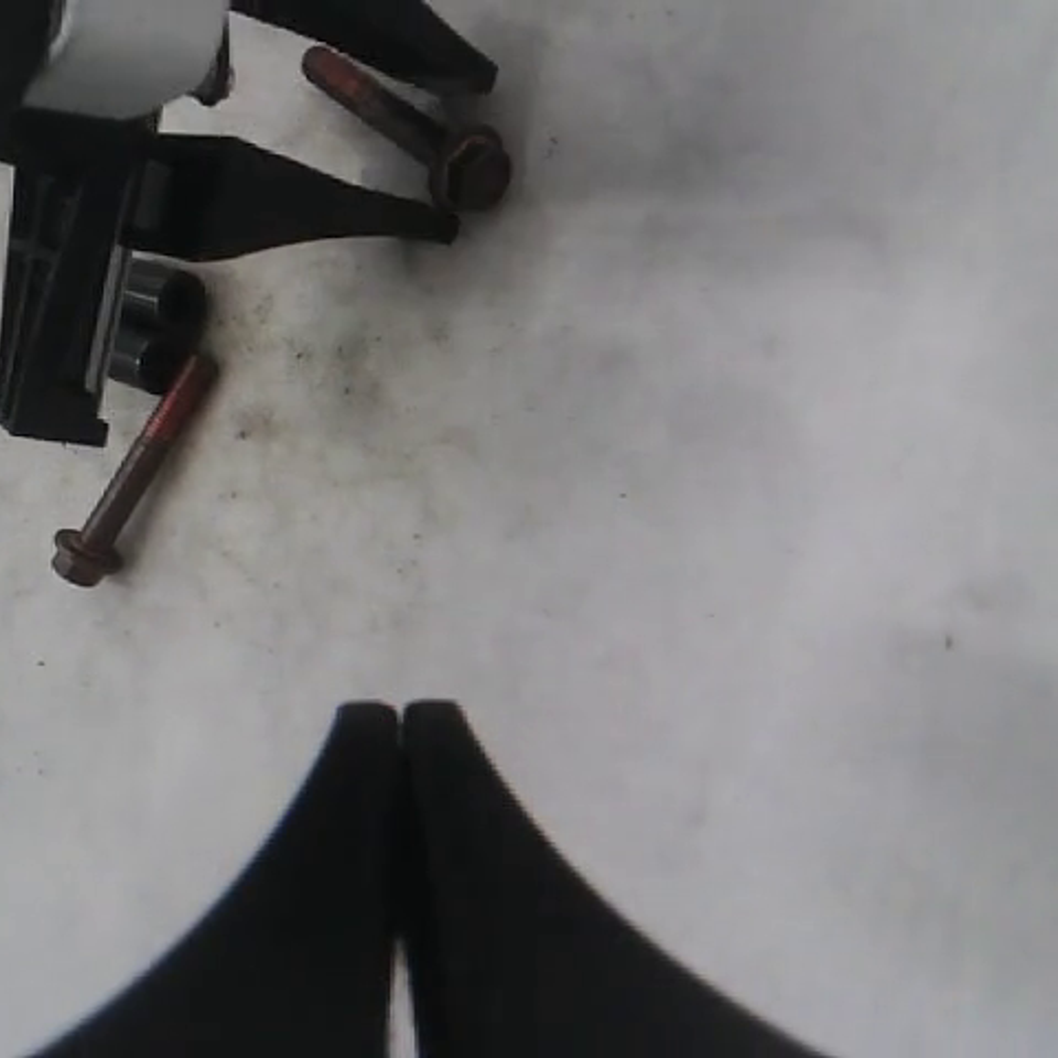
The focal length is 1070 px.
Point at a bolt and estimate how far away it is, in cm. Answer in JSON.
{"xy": [84, 556], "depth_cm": 30.7}
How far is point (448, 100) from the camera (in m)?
0.268
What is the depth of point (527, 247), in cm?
25.1
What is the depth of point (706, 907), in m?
0.212
